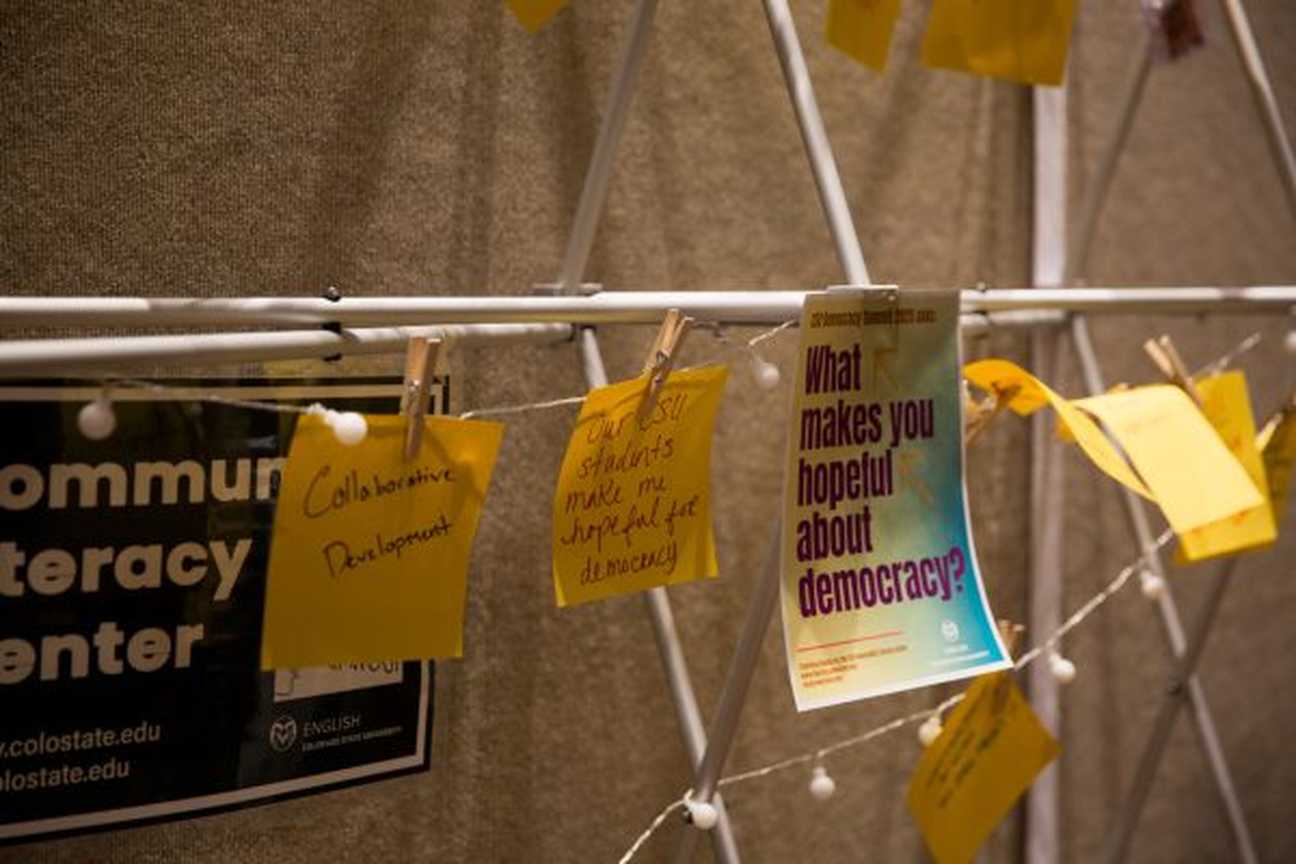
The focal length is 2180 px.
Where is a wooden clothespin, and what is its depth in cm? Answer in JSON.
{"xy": [417, 389], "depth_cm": 110.7}
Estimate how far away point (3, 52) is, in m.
1.158
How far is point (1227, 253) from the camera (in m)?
2.068
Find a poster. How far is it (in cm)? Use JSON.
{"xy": [878, 502], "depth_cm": 126.7}
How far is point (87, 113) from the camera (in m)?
1.187
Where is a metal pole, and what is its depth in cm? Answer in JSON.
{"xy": [1107, 163], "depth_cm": 165.9}
